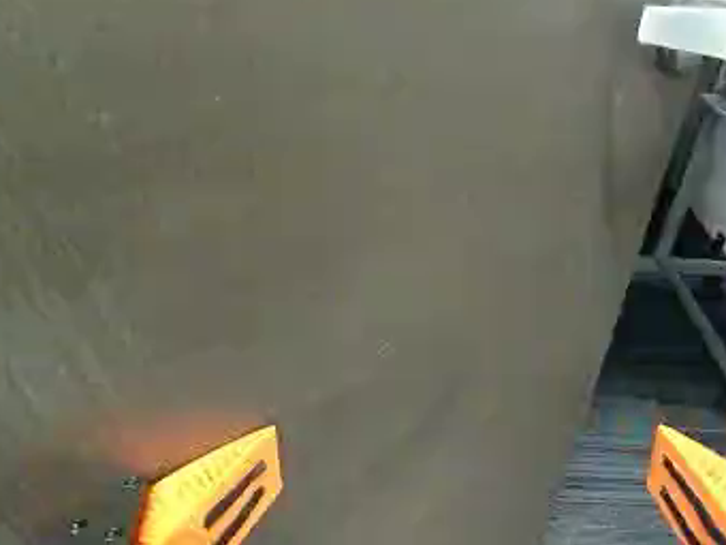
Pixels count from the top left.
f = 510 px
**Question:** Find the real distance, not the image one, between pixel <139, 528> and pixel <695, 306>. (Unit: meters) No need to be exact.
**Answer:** 1.75 m

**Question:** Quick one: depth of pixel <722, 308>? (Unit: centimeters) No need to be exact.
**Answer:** 162 cm

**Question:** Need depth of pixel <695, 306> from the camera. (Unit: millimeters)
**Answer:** 1481 mm

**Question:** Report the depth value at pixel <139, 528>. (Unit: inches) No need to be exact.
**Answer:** 5 in

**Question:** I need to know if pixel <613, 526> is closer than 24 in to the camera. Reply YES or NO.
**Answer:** NO

